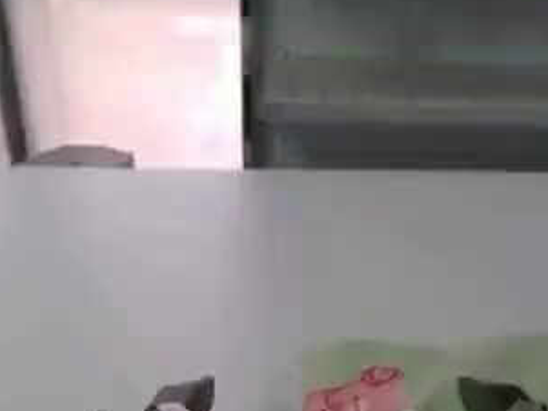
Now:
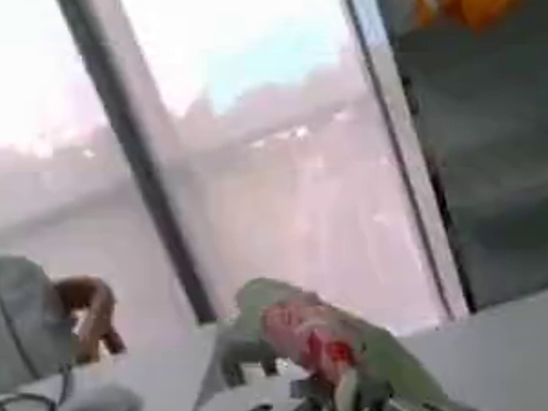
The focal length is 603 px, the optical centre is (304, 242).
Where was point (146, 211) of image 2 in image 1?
out of view
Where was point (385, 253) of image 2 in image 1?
[218, 141]
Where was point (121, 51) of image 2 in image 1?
out of view
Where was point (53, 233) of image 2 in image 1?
out of view
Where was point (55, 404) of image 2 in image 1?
out of view
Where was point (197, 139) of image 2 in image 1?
out of view
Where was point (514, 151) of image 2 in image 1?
[357, 76]
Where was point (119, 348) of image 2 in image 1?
out of view
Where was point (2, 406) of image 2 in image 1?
out of view
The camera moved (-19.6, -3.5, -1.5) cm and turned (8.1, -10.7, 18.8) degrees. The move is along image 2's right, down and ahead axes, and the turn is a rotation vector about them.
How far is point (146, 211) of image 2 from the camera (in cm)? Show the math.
Match in image 1: out of view, so can't triangulate
Depth by eye ~ 177.0 cm
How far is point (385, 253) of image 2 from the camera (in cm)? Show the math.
Match in image 1: (218, 141)
Lens distortion: small
Without the rotation = (218, 141) rotated by (-8.1, 10.7, -18.8) degrees = (316, 241)
Disparity in x = 316 - 385 = -69 px
Pixels from centre = 316 - 304 = 12 px
Depth = (focal length * move right - pixels from centre * move ahead) / disparity = (603 * (-19.6) - 12 * (-1.5)) / (-69) = (-11818.8 - (-18)) / (-69) = -11800.8 / (-69) = 171.0 cm
